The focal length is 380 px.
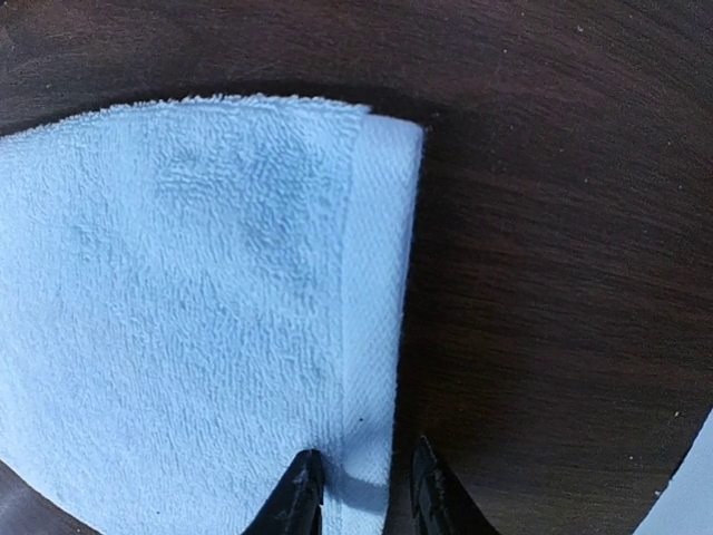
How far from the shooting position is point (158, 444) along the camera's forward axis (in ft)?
0.330

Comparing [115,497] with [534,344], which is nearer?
[534,344]

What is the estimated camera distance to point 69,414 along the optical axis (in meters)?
0.107

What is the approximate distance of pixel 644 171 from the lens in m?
0.073

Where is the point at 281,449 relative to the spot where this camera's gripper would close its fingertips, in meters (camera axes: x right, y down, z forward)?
(-0.024, -0.004, 0.001)

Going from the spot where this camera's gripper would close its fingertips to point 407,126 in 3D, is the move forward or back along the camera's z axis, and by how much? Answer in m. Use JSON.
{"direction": "back", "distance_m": 0.018}

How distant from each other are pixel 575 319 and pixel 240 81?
101 millimetres

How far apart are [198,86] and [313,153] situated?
41 mm

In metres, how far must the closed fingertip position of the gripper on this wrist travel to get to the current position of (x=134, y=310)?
0.078

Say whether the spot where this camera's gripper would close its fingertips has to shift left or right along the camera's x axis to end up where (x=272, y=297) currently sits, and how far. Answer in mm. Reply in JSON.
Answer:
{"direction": "left", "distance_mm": 22}

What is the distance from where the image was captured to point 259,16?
0.080 metres

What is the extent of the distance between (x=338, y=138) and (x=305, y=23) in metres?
0.034

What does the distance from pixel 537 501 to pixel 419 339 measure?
0.067 m

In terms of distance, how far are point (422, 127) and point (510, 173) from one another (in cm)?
2.2

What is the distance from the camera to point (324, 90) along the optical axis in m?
0.081

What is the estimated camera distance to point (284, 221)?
0.080 m

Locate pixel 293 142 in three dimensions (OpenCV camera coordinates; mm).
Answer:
(-15, -26, 77)

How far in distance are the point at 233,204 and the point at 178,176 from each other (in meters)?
0.017

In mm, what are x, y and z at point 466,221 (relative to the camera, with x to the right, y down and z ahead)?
(23, -10, 82)

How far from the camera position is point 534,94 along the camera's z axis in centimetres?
7.5

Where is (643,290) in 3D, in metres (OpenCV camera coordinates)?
(0.072, 0.006, 0.078)

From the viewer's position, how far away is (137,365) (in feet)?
0.314

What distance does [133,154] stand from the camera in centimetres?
8.3

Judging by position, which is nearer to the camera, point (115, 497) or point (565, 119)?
point (565, 119)
